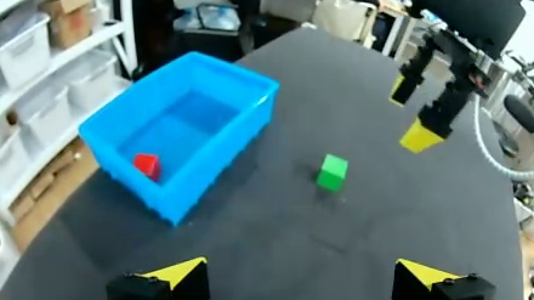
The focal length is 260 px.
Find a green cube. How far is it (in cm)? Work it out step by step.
Location: (333, 171)
Opposite edges: (326, 189), (337, 157)
Apparent span = √((337 − 326)² + (189 − 157)²) = 34 px
Real span ≈ 4.4 cm
Distance = focal length × real span ÷ apparent span = 260 × 4.4 ÷ 34 = 33.6 cm
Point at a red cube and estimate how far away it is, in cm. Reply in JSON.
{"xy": [147, 164], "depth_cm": 25.4}
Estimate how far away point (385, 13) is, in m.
1.850
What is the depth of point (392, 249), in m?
0.293
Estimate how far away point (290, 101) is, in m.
0.445
